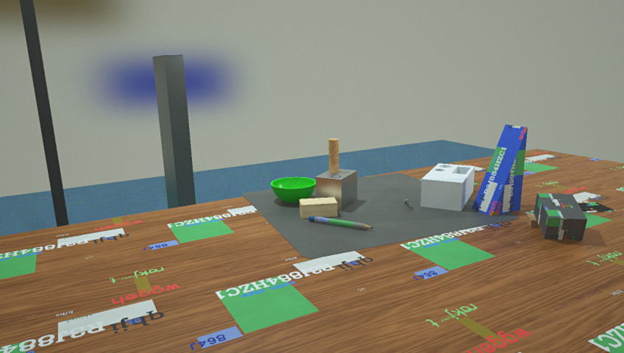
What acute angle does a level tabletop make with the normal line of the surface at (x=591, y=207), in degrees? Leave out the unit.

90

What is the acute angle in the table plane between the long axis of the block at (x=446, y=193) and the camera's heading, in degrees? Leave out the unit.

28

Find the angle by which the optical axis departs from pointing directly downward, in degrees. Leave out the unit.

76

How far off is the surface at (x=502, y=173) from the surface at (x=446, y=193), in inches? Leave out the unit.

4.1

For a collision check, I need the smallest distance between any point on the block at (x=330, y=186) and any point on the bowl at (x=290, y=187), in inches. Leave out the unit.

0.7

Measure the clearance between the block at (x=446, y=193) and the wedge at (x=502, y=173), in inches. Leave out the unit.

0.6

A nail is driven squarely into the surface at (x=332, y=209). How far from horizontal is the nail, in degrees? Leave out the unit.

0

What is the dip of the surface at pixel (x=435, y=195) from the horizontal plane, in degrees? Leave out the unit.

90

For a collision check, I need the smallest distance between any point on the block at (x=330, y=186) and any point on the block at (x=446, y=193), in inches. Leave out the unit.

5.0

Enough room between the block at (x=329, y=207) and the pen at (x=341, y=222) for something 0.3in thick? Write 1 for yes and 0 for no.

1

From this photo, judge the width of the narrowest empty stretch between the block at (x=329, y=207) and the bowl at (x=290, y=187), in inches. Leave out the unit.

1.4

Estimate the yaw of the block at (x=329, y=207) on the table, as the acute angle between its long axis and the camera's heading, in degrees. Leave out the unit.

84

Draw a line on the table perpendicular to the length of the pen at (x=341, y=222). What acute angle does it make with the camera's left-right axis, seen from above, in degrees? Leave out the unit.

62

